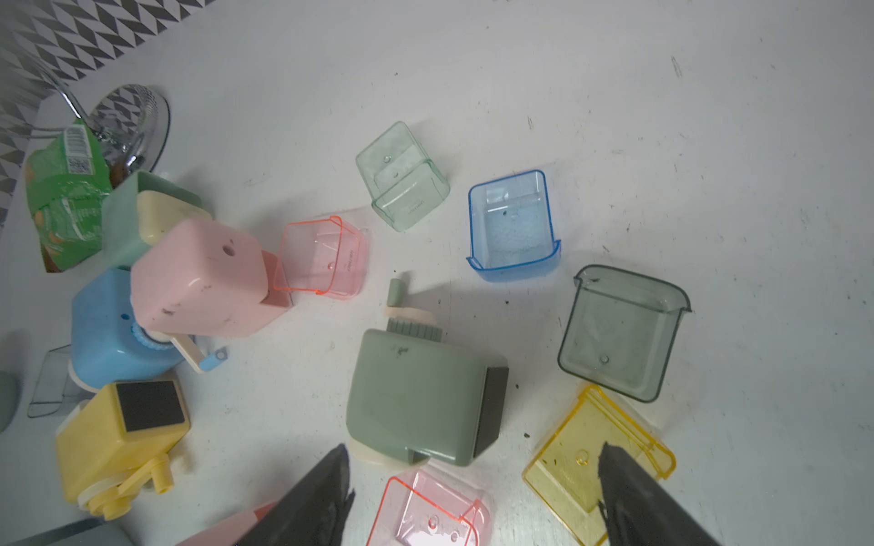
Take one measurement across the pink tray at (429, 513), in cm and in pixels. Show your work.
Physical size ≈ 7.2 cm
Opposite edges: (378, 505), (487, 505)
Size in pixels = 487 - 378 = 109 px
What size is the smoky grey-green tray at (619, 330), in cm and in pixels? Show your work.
Physical size ≈ 6.3 cm
Opposite edges: (598, 384), (640, 274)
Size in pixels = √((640 - 598)² + (384 - 274)²) = 118 px
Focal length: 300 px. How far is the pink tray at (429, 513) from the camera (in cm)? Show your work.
Depth = focal length · physical size / size in pixels = 300 · 7.2 / 109 = 19.8 cm
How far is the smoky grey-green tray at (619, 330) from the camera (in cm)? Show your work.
Depth = focal length · physical size / size in pixels = 300 · 6.3 / 118 = 16.0 cm
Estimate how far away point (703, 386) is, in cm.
16.3
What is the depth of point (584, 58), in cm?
22.7
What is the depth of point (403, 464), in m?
0.15
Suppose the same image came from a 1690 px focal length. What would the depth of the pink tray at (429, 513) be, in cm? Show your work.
Depth = focal length · physical size / size in pixels = 1690 · 7.2 / 109 = 111.6 cm
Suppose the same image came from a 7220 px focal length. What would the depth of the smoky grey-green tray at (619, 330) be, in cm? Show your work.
Depth = focal length · physical size / size in pixels = 7220 · 6.3 / 118 = 385.5 cm
